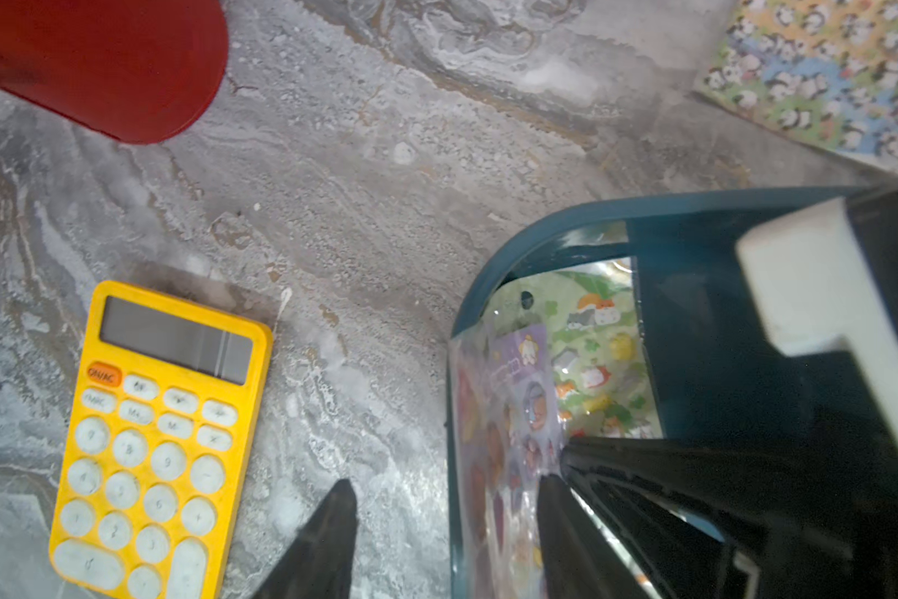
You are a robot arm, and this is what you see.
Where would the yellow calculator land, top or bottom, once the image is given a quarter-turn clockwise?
top

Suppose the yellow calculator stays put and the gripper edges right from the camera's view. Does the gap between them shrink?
no

